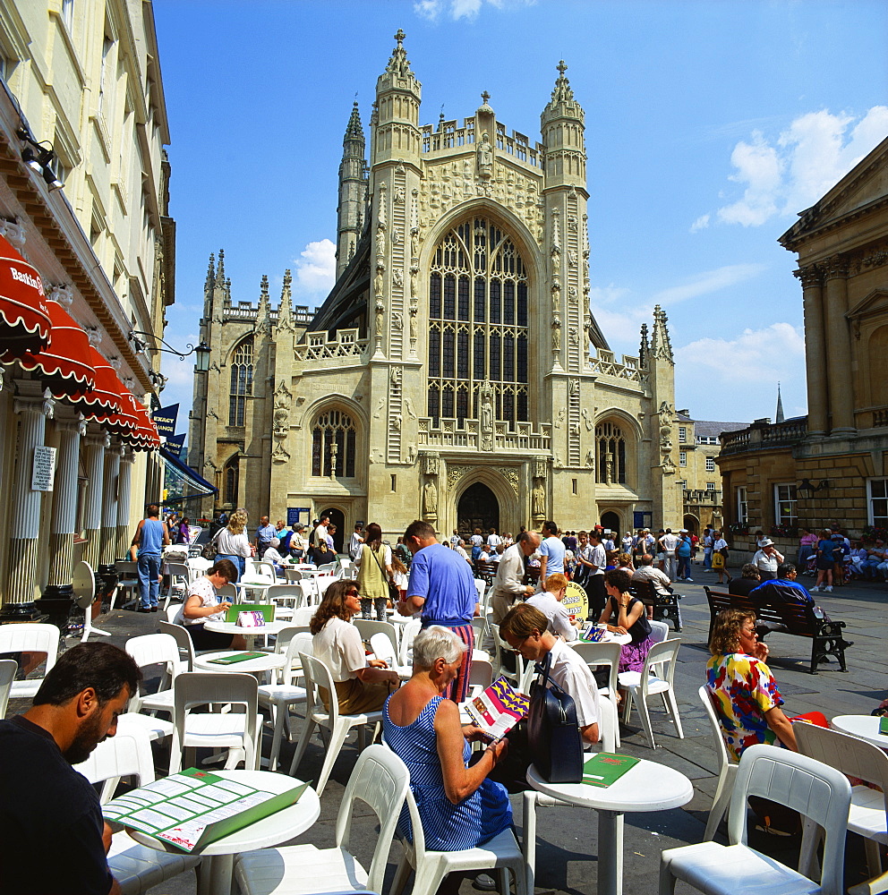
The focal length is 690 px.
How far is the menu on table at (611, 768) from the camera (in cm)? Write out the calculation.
Edges: (581, 781), (640, 760)
Physical size ≈ 29.9 cm
Size in pixels = √((640 − 581)² + (781 − 760)²) = 63 px
Depth = focal length × physical size ÷ size in pixels = 690 × 29.9 ÷ 63 = 327.5 cm
